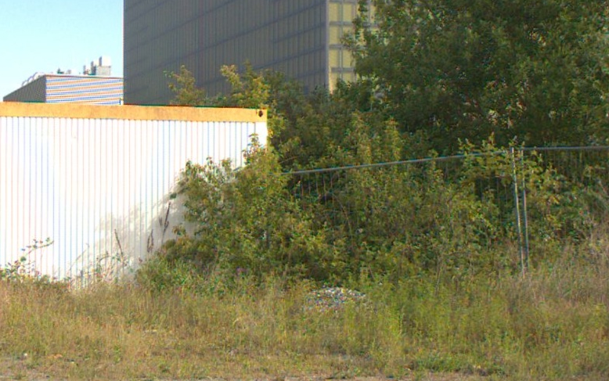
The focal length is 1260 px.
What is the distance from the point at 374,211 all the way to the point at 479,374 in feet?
23.6

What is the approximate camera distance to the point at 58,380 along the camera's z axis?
34.2 feet

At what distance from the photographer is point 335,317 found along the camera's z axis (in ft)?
48.3

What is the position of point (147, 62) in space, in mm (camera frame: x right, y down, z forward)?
(-6475, -5065, 51803)

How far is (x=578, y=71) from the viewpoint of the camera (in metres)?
18.7

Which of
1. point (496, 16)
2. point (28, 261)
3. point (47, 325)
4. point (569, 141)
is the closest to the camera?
point (47, 325)

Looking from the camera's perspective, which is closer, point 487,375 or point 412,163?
point 487,375

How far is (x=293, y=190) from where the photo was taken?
2002cm

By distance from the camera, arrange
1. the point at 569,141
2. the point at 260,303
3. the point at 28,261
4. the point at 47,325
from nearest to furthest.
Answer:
the point at 47,325, the point at 260,303, the point at 28,261, the point at 569,141

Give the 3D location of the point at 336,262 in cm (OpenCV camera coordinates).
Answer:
(42, 92, 1704)

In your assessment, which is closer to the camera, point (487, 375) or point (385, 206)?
point (487, 375)

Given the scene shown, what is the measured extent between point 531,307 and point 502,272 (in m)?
2.12

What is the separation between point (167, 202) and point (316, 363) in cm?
635

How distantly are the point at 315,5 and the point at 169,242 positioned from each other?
1815cm

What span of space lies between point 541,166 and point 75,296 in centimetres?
787

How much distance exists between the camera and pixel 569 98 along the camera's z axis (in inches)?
734

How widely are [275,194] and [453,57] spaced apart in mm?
4326

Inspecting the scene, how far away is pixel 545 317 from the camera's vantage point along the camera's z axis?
523 inches

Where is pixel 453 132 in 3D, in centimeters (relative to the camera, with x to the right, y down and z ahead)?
(248, -93, 2162)

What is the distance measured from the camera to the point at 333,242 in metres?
18.1

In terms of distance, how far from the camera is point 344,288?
54.2ft

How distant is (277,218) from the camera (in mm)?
17649

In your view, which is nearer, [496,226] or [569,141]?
[496,226]
